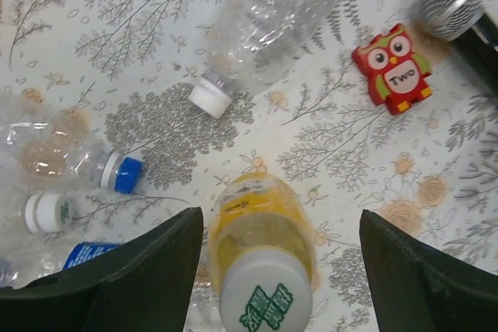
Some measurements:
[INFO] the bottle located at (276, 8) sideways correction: Left: 0.7 cm
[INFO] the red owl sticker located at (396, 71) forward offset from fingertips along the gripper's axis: 18.9 cm
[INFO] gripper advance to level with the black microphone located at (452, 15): 20.3 cm
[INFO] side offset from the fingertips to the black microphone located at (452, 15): Right: 13.7 cm
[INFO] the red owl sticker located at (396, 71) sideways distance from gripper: Right: 9.8 cm
